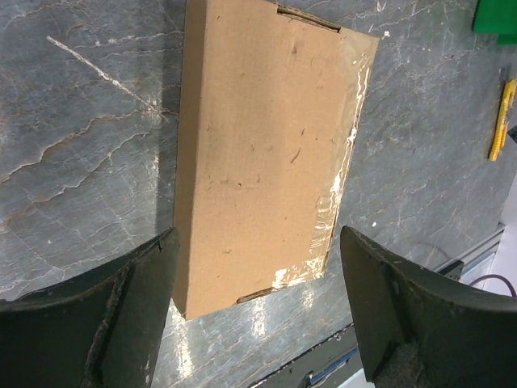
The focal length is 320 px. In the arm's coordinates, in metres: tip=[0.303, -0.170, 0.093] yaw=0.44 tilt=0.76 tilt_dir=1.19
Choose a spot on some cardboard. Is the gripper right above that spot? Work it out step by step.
Cardboard: at (275, 76)
Where the gripper would land: (208, 200)
Gap right in the picture ~ 0.046 m
Gap up in the picture ~ 0.069 m
Picture right, in the arm's axes = (cos(yaw), sin(yaw)) = (cos(0.44), sin(0.44)) = (0.905, 0.426)
Picture up, in the arm's axes = (-sin(yaw), cos(yaw)) = (-0.426, 0.905)
Move = gap right * picture right + gap up * picture up = 0.046 * (0.905, 0.426) + 0.069 * (-0.426, 0.905) = (0.012, 0.082) m
New position = tip + move = (0.303, -0.170) + (0.012, 0.082) = (0.315, -0.088) m
Distance to move = sqrt(0.012**2 + 0.082**2) = 0.083 m
Lined up (within 0.02 m)? 0.083 >= 0.02, so no
